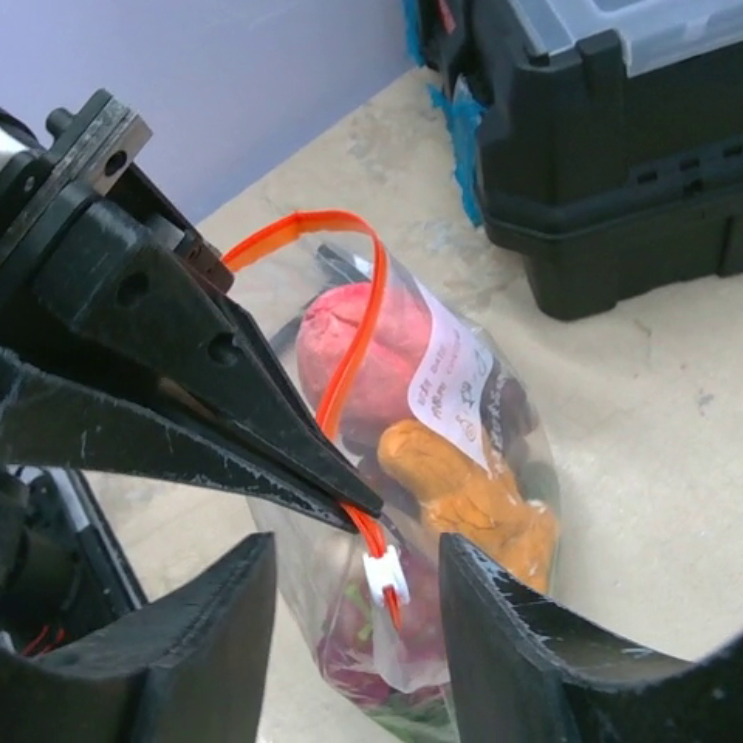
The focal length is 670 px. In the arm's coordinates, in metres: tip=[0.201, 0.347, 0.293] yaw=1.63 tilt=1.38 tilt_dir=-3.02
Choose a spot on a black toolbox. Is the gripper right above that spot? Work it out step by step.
Black toolbox: at (669, 109)
Spot straight below the gripper: (505, 740)
Error right in the picture ≈ 0.144 m
Error up in the picture ≈ 0.266 m
Picture right, in the arm's axes = (cos(yaw), sin(yaw)) = (cos(1.63), sin(1.63)) = (-0.059, 0.998)
Picture up, in the arm's axes = (-sin(yaw), cos(yaw)) = (-0.998, -0.059)
Move = error right × picture right + error up × picture up = 0.144 × (-0.059, 0.998) + 0.266 × (-0.998, -0.059) = (-0.274, 0.128) m
Goal = tip + move = (0.201, 0.347) + (-0.274, 0.128) = (-0.073, 0.475) m
Length of the move = √((-0.274)² + 0.128²) = 0.302 m
Lined up (within 0.02 m)? 0.302 ≥ 0.02, so no
